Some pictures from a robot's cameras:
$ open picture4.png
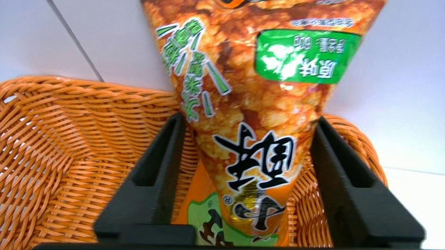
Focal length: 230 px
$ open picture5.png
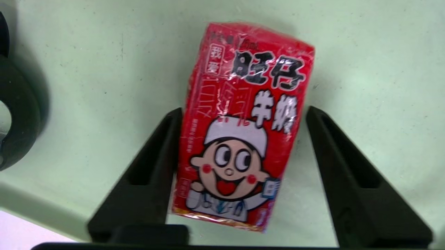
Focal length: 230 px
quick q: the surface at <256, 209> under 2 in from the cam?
no

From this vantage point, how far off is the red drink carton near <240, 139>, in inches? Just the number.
4

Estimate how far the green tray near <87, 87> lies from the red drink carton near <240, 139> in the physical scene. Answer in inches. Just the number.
4

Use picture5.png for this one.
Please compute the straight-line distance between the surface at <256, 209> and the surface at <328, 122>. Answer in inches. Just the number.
2

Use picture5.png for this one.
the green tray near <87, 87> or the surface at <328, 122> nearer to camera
surface at <328, 122>

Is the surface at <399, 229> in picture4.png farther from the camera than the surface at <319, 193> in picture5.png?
no

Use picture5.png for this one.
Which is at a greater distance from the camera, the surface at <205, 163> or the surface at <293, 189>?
surface at <293, 189>

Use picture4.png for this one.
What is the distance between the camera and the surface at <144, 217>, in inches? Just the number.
3

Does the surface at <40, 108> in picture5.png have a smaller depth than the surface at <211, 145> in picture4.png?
no

